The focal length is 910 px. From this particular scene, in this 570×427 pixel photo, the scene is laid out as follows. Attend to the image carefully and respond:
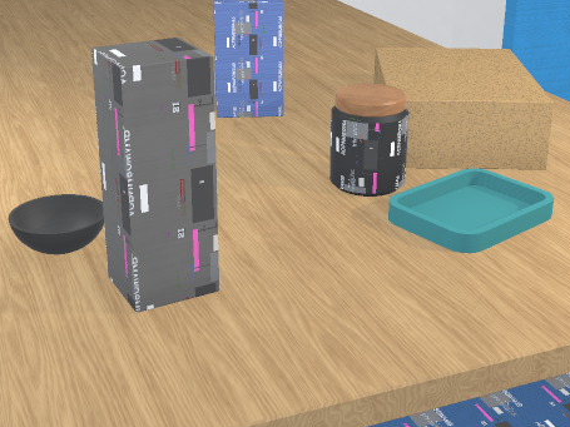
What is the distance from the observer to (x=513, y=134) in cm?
102.8

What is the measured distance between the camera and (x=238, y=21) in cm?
115.7

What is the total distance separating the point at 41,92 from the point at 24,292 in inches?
23.40

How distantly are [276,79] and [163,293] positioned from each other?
1.657ft

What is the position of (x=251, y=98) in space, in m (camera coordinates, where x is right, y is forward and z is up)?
(-0.045, 1.201, 0.152)

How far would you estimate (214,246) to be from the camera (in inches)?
30.19

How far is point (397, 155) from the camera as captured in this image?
959 millimetres

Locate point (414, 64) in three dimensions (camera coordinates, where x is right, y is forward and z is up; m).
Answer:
(0.164, 1.150, 0.189)

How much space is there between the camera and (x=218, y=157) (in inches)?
42.43

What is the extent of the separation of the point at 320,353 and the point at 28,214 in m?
0.34

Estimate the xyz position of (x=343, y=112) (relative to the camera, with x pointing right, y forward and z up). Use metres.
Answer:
(0.061, 0.947, 0.106)

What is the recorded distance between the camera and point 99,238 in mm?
879

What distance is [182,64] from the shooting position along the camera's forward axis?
0.69 metres

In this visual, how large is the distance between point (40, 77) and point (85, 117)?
0.714 feet

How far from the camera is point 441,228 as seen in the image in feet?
2.82

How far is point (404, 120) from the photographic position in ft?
3.11
